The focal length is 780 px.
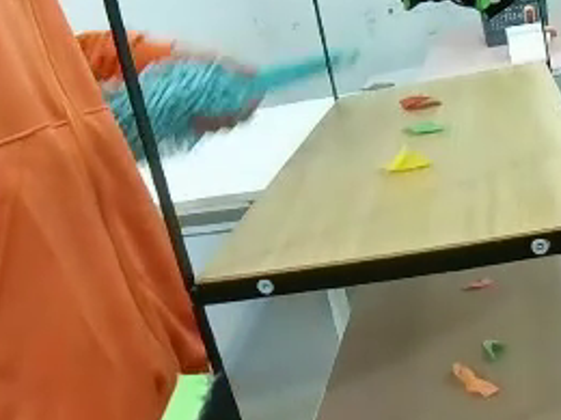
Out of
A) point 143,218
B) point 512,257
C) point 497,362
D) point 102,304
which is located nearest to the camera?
point 512,257

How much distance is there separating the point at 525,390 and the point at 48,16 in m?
0.478

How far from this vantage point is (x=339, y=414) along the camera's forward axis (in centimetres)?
52.0

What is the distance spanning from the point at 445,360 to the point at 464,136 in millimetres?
170

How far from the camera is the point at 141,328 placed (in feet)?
2.032

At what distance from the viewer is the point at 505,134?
0.476 m

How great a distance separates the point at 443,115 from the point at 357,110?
3.83 inches

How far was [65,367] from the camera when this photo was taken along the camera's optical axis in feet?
1.829

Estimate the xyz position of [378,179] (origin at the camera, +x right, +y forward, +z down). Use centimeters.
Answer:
(5.7, 44.9, -1.7)

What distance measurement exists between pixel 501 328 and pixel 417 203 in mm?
221

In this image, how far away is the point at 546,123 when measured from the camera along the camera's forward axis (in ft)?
1.553

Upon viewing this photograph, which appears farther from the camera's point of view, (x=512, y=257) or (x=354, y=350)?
(x=354, y=350)

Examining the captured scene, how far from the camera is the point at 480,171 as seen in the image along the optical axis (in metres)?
0.422

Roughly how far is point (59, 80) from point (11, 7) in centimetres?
7.4

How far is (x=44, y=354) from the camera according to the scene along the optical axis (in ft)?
1.798

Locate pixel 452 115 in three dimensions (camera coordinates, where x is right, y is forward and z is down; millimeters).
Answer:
(124, 555, -69)

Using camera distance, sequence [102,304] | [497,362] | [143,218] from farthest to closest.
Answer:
[143,218] → [102,304] → [497,362]

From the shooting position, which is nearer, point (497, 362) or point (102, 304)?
point (497, 362)

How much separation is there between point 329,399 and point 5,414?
0.234m

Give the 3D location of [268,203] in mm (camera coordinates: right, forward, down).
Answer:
(-7, 459, -4)

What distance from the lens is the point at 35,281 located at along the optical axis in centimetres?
54.6

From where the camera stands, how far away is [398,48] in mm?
3584
